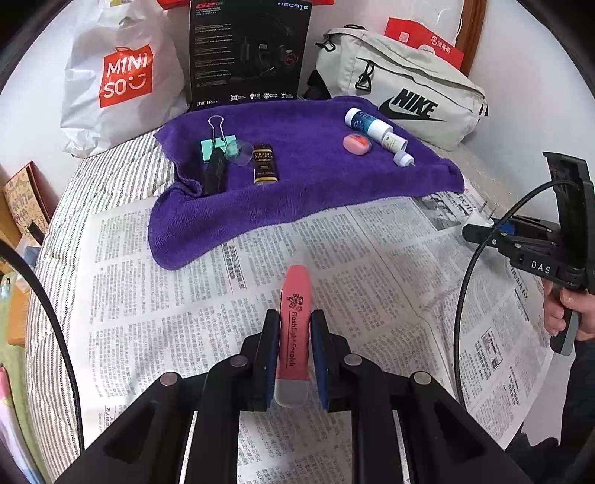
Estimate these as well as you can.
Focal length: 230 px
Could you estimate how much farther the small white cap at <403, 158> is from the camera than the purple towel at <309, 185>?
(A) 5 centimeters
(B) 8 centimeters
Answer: (B) 8 centimeters
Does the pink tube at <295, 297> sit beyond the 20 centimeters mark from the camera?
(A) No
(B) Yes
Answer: (A) No
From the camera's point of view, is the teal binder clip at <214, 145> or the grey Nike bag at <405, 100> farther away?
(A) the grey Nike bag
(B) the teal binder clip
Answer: (A) the grey Nike bag
